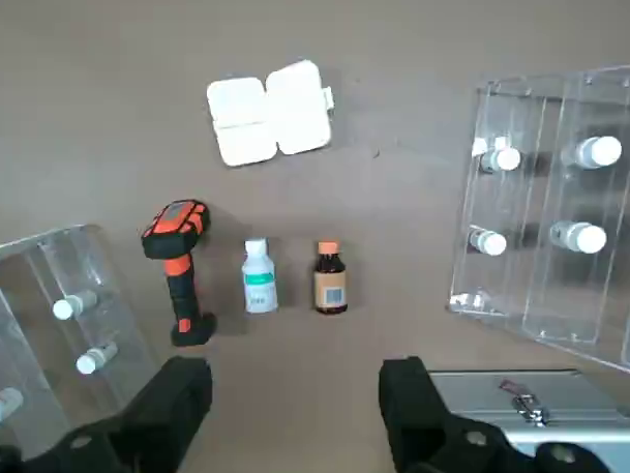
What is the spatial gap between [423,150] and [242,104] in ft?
0.82

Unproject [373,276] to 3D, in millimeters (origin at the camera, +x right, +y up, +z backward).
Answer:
(84, -58, -572)

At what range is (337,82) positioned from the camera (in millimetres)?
538

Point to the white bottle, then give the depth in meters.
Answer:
(259, 277), 0.539 meters

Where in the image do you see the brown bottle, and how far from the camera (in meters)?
(329, 279), 0.535 meters

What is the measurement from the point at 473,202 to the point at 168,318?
1.554ft

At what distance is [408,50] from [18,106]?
0.55 m

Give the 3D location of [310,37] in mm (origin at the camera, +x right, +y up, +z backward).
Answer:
(-5, 264, -532)

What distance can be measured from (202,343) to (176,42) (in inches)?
15.97

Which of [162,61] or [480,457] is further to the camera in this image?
[162,61]

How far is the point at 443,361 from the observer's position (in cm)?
58.2

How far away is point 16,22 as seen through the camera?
55.4 centimetres

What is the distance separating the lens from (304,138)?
52.9 cm

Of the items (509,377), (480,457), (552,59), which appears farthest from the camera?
(509,377)

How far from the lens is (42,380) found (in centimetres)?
53.6

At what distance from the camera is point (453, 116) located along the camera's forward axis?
535mm

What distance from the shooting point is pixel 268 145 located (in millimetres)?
539

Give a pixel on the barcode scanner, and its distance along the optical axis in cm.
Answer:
(176,269), 50.9 cm

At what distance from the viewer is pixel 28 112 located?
1.871 ft
